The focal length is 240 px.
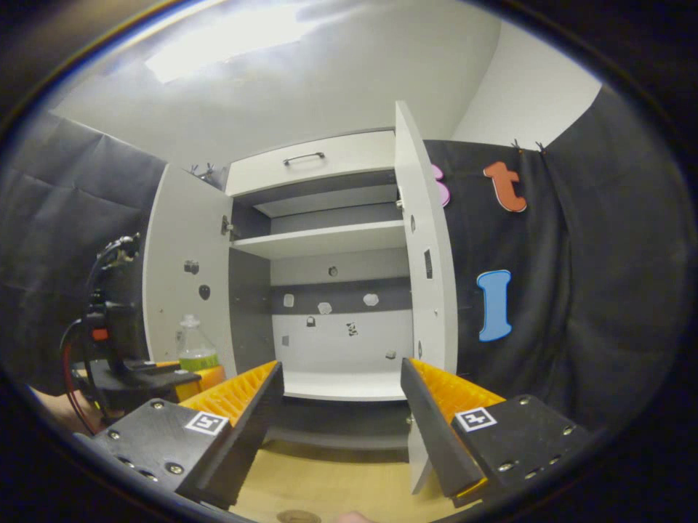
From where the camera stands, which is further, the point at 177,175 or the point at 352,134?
the point at 352,134

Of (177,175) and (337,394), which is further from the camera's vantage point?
(337,394)

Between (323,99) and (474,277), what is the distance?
190.2 centimetres

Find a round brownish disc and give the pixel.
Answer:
[298, 516]

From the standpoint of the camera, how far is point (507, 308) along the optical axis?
765 mm

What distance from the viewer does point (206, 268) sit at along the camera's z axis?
1.482 ft

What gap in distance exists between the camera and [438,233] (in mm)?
242

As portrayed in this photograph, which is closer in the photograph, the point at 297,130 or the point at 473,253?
the point at 473,253

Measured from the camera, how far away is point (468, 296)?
78.7 cm

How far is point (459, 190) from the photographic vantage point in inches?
32.86

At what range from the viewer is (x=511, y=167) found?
827 mm

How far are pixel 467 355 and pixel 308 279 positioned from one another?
0.707 meters

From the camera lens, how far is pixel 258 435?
7.4 cm

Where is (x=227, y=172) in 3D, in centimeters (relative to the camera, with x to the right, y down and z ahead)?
(-36.7, -31.3, 59.9)

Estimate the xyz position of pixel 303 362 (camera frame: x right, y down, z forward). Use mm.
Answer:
(-167, 428, 782)

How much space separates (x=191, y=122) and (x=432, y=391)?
2.431 meters

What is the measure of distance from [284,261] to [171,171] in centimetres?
55.7

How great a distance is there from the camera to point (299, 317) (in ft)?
2.659
